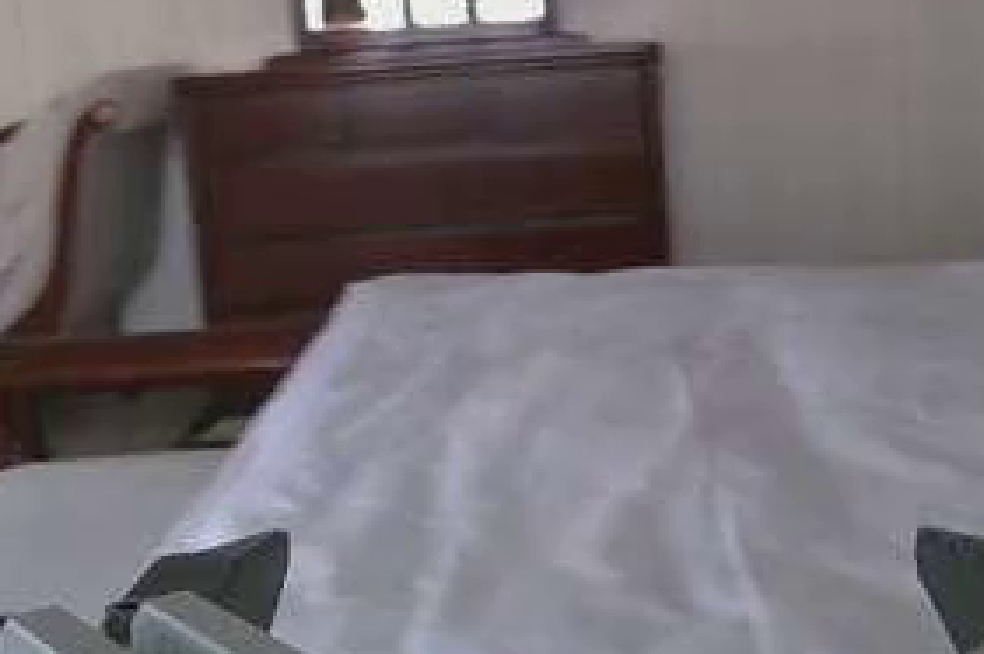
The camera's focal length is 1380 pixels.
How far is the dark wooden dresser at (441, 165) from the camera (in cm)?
329.7
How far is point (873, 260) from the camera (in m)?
3.82
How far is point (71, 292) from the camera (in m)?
3.09
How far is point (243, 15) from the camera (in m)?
3.70
